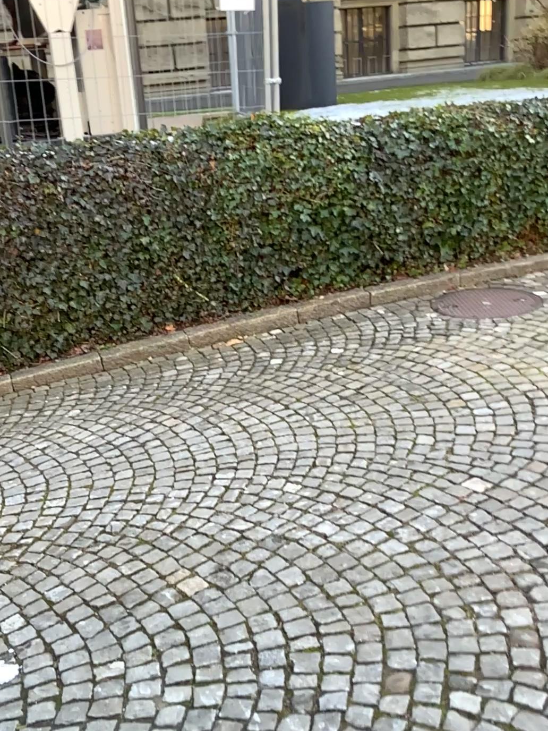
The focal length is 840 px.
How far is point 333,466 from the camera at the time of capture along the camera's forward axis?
4008 mm

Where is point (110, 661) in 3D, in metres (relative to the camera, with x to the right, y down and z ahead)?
(-0.54, 0.97, 2.75)

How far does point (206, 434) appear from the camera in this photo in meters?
4.52

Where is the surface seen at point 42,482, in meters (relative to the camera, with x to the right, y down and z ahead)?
(-1.16, 0.59, 4.19)

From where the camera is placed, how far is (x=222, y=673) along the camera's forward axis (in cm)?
262

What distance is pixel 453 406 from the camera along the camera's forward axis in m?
4.55

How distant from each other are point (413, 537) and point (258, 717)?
113cm

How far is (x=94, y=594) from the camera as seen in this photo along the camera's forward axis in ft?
10.4

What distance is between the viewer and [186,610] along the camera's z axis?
300cm

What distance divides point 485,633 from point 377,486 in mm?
1148

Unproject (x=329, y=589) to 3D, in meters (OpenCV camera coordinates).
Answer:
(0.20, 0.80, 3.02)

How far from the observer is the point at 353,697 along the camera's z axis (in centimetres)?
245

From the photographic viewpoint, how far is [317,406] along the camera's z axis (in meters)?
4.71

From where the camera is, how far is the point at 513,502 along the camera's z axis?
11.5 ft
